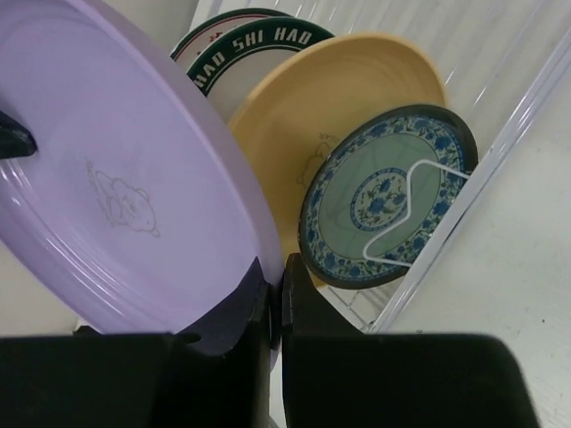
### Given the spot at <361, 291> and the spot at <289, 182>, return the one farther from the camera.
The spot at <361, 291>.

### Please identify which of the spot at <79, 293> and the spot at <534, 335> is nearest the camera.
The spot at <79, 293>.

### Is the spot at <97, 319> nearer the camera than the spot at <365, 222> is?
Yes.

### Tell me how far it is between the spot at <289, 182> and the spot at <97, 319>.
Around 5.5 in.

### How far is the spot at <396, 139> from where the picture was taken?
Around 10.0 in.

